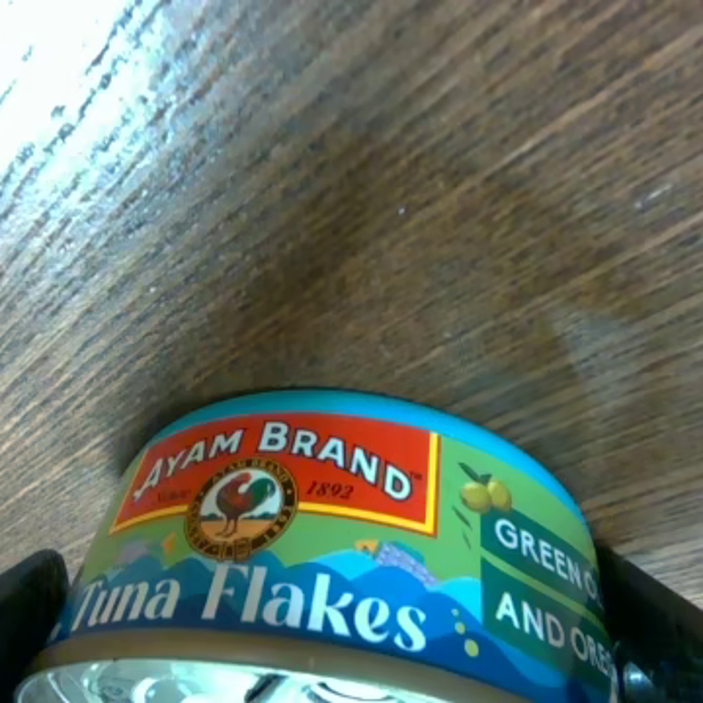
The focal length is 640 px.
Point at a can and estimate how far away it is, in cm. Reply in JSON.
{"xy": [330, 573], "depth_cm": 6.1}
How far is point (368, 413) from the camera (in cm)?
7.5
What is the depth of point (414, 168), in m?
0.057
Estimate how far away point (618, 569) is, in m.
0.085
